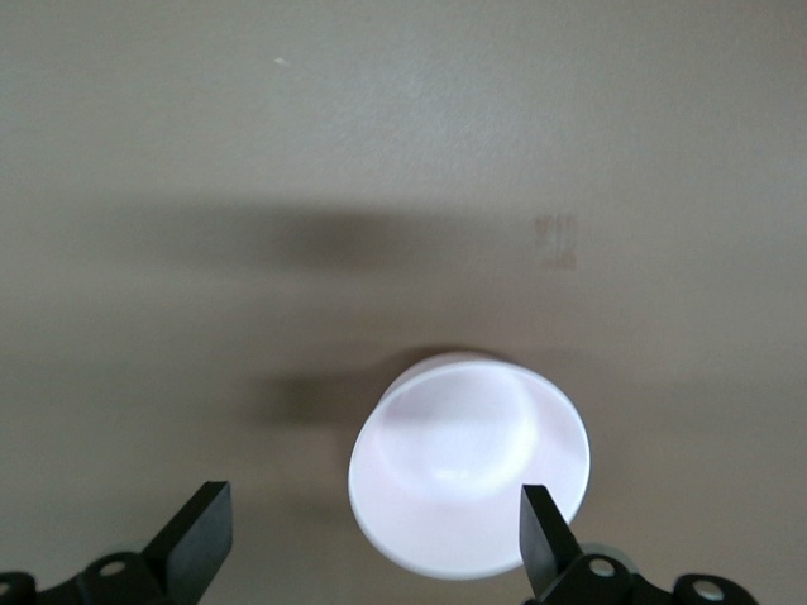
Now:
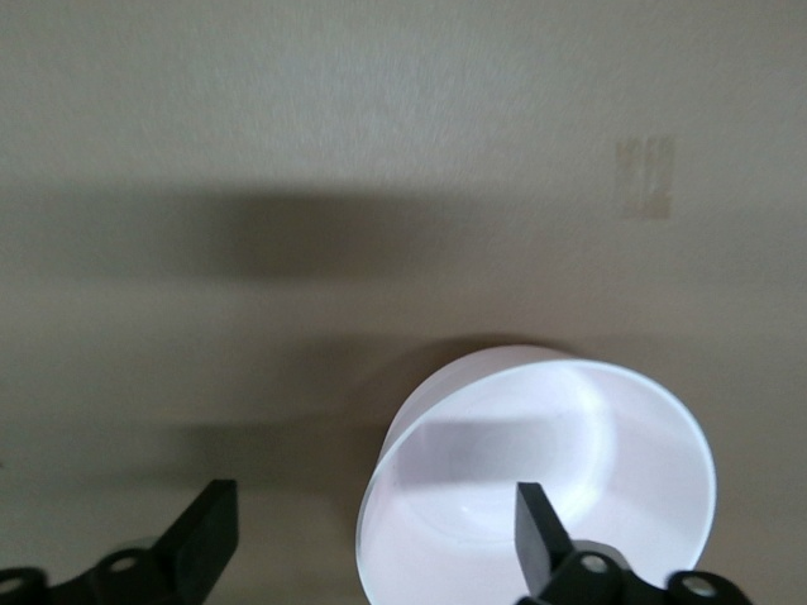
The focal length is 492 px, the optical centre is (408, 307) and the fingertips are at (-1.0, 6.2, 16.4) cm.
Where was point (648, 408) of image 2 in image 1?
[554, 408]
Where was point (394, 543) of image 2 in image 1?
[377, 481]
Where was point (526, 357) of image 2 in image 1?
[478, 358]
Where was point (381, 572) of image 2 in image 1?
[366, 496]
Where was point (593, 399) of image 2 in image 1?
[520, 395]
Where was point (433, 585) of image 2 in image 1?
[403, 514]
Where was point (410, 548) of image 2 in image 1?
[389, 488]
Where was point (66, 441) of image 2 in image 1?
[165, 388]
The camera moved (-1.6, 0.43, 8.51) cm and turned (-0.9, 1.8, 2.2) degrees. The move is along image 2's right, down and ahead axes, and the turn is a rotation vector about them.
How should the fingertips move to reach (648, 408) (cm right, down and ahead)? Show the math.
Same point in image 1: (554, 408)
Lens distortion: small
Without the rotation = (554, 408) rotated by (0.9, -1.8, -2.2) degrees = (540, 394)
Disparity in x = 540 - 648 = -108 px
Pixels from centre = 540 - 408 = 132 px
Depth = (focal length × move right - pixels from centre × move ahead) / disparity = (492 × (-1.6) - 132 × 8.51) / (-108) = (-787.2 - 1123.32) / (-108) = -1910.52 / (-108) = 17.7 cm
Right of the camera = (x - centre x) × depth / focal length = (648 - 408) × 17.7 / 492 = 8.6 cm
Down from the camera = (y - centre y) × depth / focal length = (408 - 307) × 17.7 / 492 = 3.6 cm
From the fingertips = (right, down, depth) - fingertips = (8.6, 3.6, 17.7) - (-1.0, 6.2, 16.4) = (9.6, -2.6, 1.3) cm
Is that point where the fingertips would close? no
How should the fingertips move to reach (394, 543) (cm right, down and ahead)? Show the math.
Same point in image 1: (377, 481)
Lens distortion: small
Without the rotation = (377, 481) rotated by (0.9, -1.8, -2.2) degrees = (368, 474)
Disparity in y = 474 - 543 = -69 px
Pixels from centre = 474 - 307 = 167 px
Depth = (focal length × move down - pixels from centre × move ahead) / disparity = (492 × 0.43 - 167 × 8.51) / (-69) = (211.56 - 1421.17) / (-69) = -1209.61 / (-69) = 17.5 cm
Right of the camera = (x - centre x) × depth / focal length = (394 - 408) × 17.5 / 492 = -0.5 cm
Down from the camera = (y - centre y) × depth / focal length = (543 - 307) × 17.5 / 492 = 8.4 cm
From the fingertips = (right, down, depth) - fingertips = (-0.5, 8.4, 17.5) - (-1.0, 6.2, 16.4) = (0.5, 2.2, 1.1) cm
Is that point where the fingertips would close? no
